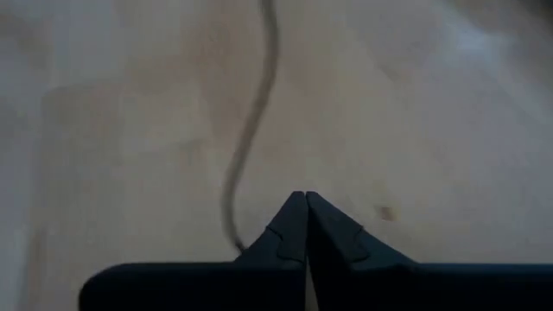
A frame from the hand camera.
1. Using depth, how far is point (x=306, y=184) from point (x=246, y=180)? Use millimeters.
Somewhere around 25 millimetres.
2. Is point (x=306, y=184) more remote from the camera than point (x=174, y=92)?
no
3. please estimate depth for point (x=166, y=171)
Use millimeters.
121 millimetres, roughly.
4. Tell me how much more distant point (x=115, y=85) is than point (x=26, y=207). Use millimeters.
Looks like 26 millimetres.
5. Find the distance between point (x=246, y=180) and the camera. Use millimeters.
Maybe 117 millimetres.
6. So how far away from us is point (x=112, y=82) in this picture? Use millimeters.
Close to 146 millimetres.
